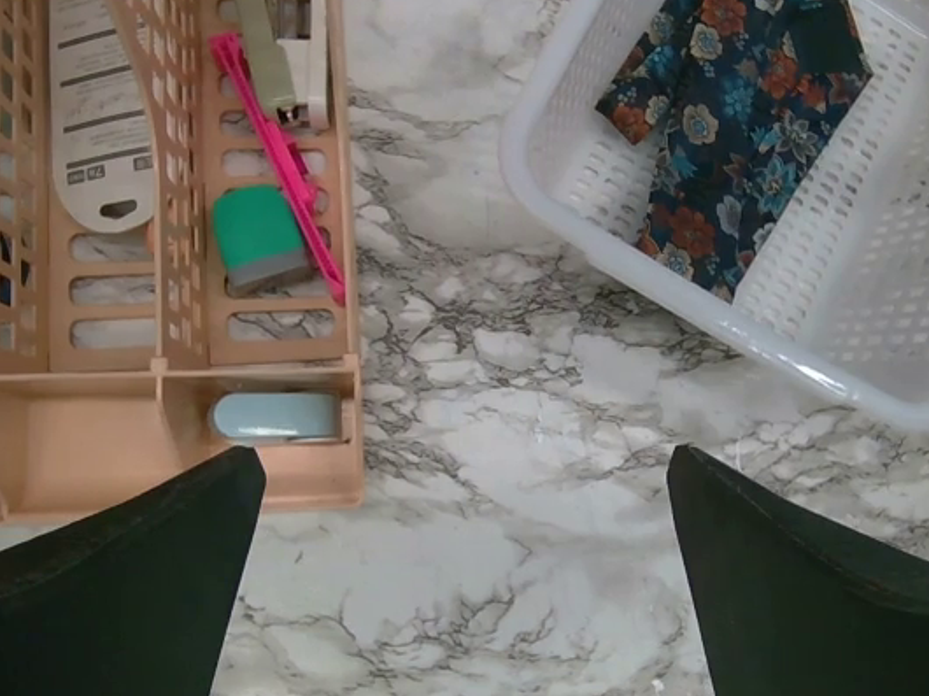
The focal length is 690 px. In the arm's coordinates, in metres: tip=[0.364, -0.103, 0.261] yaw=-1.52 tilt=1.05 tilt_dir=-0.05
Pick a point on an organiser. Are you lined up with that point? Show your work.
Organiser: pixel (76, 418)
Where the gripper would land if it went straight down: (406, 481)
Error right in the picture ≈ -0.165 m
Error up in the picture ≈ 0.029 m
Picture right, in the arm's axes = (cos(yaw), sin(yaw)) = (cos(-1.52), sin(-1.52)) = (0.051, -0.999)
Picture up, in the arm's axes = (-sin(yaw), cos(yaw)) = (0.999, 0.051)
Move = error right · picture right + error up · picture up = -0.165 · (0.051, -0.999) + 0.029 · (0.999, 0.051) = (0.021, 0.166) m
Target = tip + move = (0.364, -0.103) + (0.021, 0.166) = (0.385, 0.063) m
Length of the move = √(0.021² + 0.166²) = 0.167 m
Lined up (within 0.02 m)? 0.167 ≥ 0.02, so no
